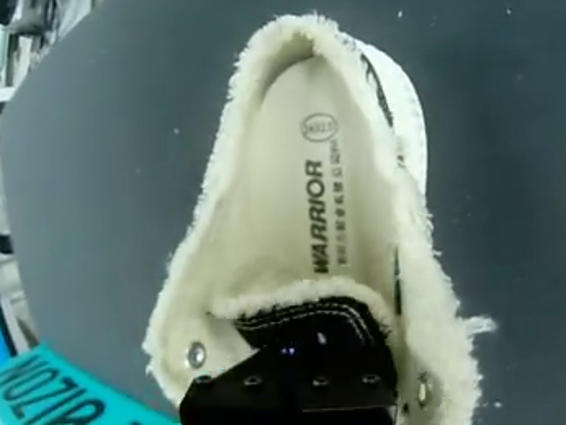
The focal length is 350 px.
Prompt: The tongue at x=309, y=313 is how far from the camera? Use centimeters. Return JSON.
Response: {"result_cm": 10.9}

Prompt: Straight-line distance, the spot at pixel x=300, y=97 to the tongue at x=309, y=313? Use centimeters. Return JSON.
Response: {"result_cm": 8.6}

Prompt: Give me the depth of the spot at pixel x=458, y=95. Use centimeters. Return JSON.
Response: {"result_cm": 13.2}

